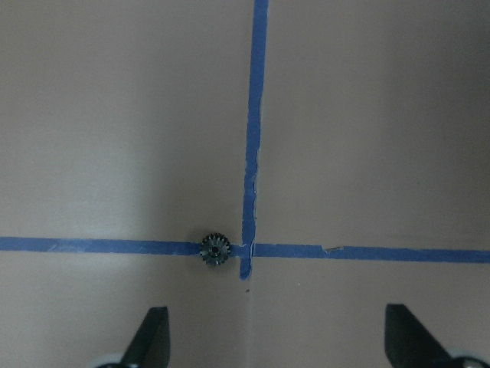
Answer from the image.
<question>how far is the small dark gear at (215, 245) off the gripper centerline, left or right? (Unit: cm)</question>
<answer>3.5 centimetres left to line up with the small dark gear at (215, 245).</answer>
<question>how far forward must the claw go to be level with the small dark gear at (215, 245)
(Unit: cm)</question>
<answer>Still 9.2 centimetres.</answer>
